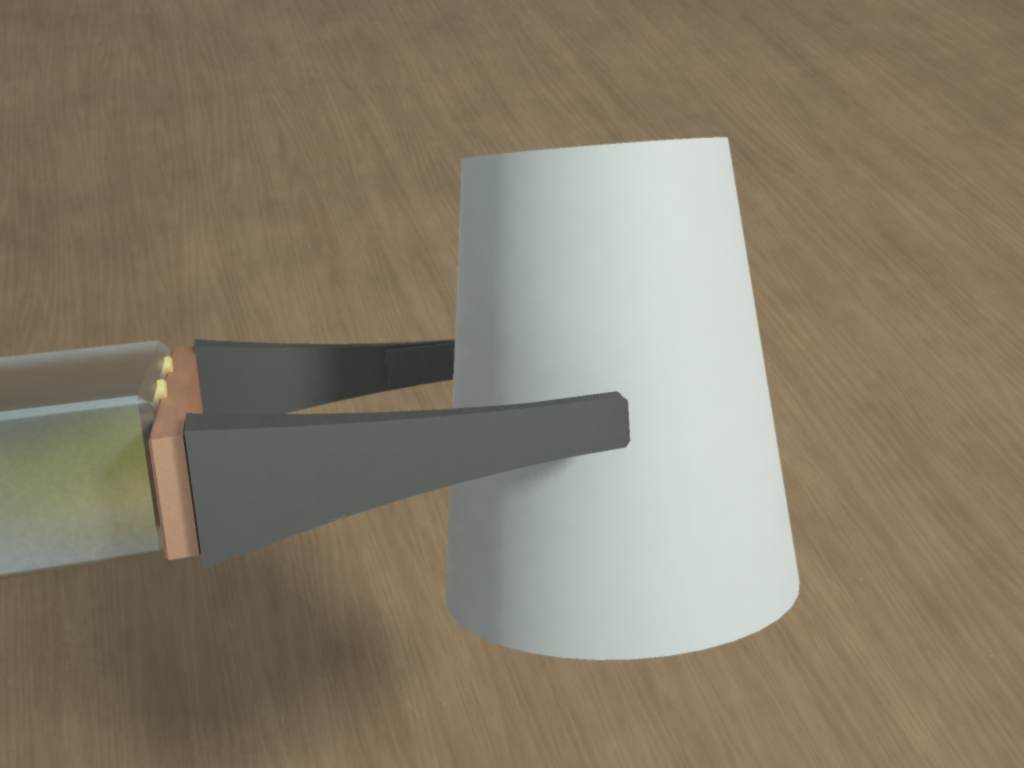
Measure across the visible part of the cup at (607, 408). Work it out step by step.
Actual size ≈ 10.7 cm
Endpoints: (588, 146), (627, 658)
Size in the image = sqrt((627 - 588)^2 + (658 - 146)^2) = 513 px
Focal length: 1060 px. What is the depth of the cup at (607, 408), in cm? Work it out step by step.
Distance from the camera = focal length * actual size / size in the image = 1060 * 10.7 / 513 = 22.1 cm
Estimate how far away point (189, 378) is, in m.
0.232
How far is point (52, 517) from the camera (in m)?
0.188
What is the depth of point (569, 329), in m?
0.220
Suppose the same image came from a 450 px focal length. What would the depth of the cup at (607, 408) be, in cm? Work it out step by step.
Distance from the camera = focal length * actual size / size in the image = 450 * 10.7 / 513 = 9.4 cm
